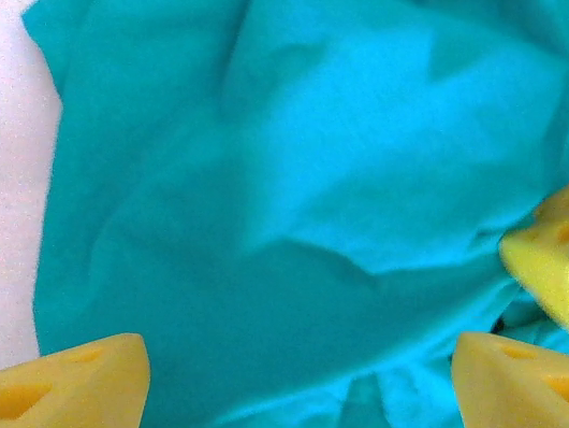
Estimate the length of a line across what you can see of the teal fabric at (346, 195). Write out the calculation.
Actual span ≈ 18.1 cm
Edges: (49, 195), (545, 195)
Span in the image = 545 - 49 = 496 px
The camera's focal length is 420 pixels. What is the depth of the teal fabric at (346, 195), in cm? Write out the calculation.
Distance = focal length · actual span / span in the image = 420 · 18.1 / 496 = 15.3 cm
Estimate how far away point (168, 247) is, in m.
0.150
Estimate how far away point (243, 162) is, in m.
0.149
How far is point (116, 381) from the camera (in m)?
0.080
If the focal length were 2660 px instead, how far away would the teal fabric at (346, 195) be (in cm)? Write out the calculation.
Distance = focal length · actual span / span in the image = 2660 · 18.1 / 496 = 97.1 cm
